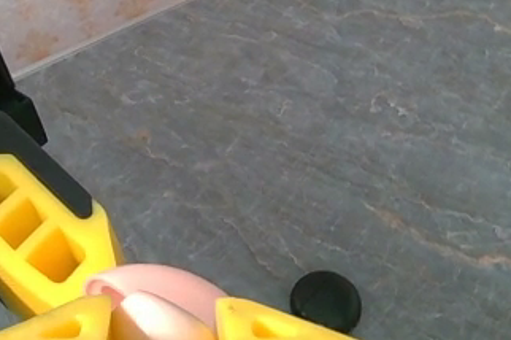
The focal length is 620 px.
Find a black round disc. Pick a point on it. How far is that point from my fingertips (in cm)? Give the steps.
Where the fingertips would meet: at (170, 326), depth ≈ 9.3 cm
Black round disc: at (326, 297), depth ≈ 43.6 cm
Forward = object depth − fingertip depth = 43.6 − 9.3 = 34.3 cm
Right of the fingertips ≈ 11.1 cm
Down from the fingertips ≈ 10.9 cm
Distance = √(forward² + right² + down²) = √(34.3² + 11.1² + 10.9²) = 37.7 cm
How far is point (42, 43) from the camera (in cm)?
80.5
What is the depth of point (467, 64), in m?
0.61
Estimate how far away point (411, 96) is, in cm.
59.4
